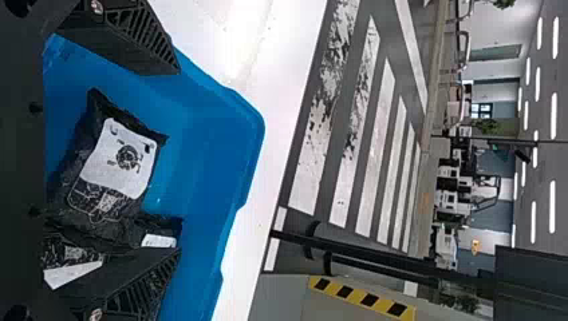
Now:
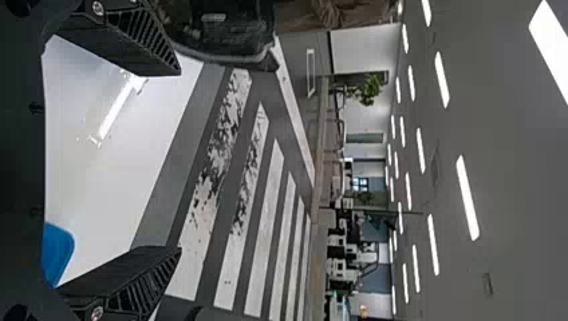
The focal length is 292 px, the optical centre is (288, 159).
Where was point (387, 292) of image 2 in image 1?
[506, 230]
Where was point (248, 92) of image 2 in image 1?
[358, 5]
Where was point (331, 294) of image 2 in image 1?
[439, 226]
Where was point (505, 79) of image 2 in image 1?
out of view
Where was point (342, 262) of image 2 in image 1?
[453, 195]
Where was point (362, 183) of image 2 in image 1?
[483, 110]
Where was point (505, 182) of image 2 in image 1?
out of view
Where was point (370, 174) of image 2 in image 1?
[497, 98]
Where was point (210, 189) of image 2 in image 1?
[324, 112]
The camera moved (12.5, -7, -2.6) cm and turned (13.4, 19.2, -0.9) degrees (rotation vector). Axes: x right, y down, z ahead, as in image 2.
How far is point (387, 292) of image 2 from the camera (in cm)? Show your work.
Match in image 1: (506, 230)
Lens distortion: small
Corrected for the turn = (506, 230) rotated by (-13.4, -19.2, 0.9) degrees = (389, 292)
Disparity in x = 389 − 387 = 2 px, too small to triangulate
Estimated depth ≈ 1108.9 cm
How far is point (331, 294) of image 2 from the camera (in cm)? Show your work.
Match in image 1: (439, 226)
Lens distortion: small
Corrected for the turn = (439, 226) rotated by (-13.4, -19.2, 0.9) degrees = (335, 294)
Disparity in x = 335 − 331 = 4 px, too small to triangulate
Estimated depth ≈ 843.5 cm
